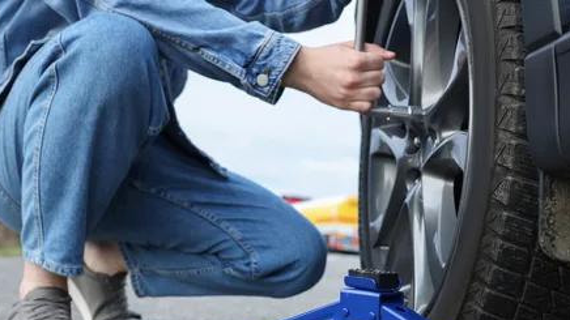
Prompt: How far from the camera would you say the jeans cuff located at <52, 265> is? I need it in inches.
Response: 60.5 in

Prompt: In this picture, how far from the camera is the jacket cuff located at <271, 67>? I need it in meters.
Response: 1.434 m

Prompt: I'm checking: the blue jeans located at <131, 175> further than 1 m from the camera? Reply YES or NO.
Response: YES

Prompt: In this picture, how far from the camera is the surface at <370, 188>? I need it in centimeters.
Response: 171.2 cm

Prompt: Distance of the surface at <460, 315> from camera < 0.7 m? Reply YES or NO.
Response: NO

